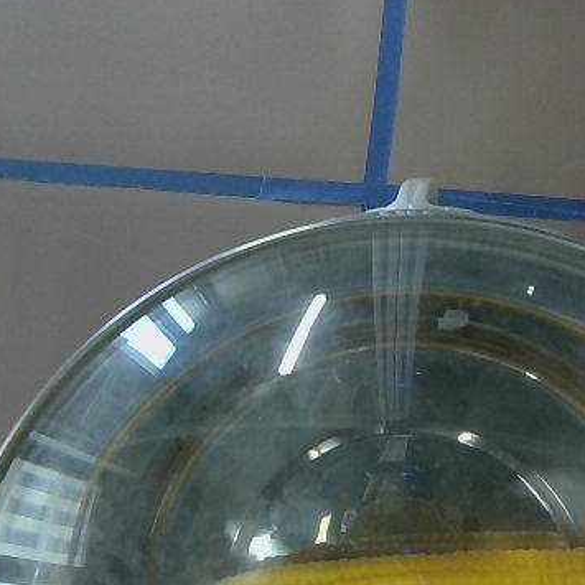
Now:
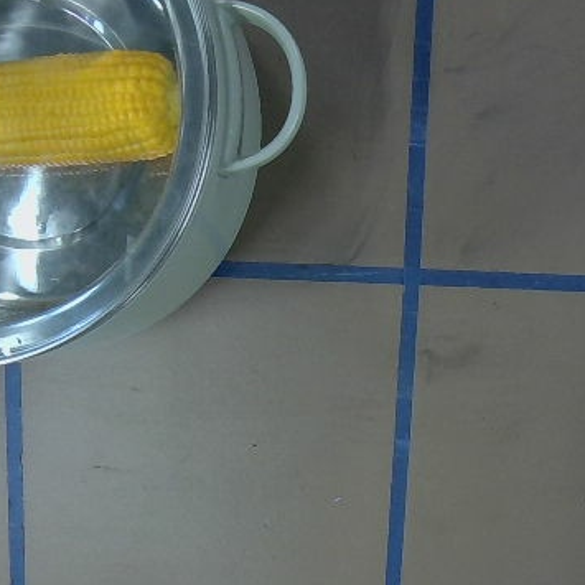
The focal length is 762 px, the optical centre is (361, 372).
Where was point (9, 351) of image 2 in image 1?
out of view
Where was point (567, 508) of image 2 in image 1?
out of view
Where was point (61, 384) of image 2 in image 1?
out of view
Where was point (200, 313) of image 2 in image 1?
out of view
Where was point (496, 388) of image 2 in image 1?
out of view
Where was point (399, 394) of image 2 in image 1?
out of view
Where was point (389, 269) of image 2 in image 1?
out of view
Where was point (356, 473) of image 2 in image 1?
out of view
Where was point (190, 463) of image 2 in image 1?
out of view
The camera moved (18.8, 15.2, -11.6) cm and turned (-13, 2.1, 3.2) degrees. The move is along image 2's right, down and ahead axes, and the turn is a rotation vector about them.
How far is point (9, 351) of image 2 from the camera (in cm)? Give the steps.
Match in image 1: out of view, so can't triangulate
Estimated depth ≈ 34.1 cm
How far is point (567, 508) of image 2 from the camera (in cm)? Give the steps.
Match in image 1: out of view, so can't triangulate
Estimated depth ≈ 48.0 cm
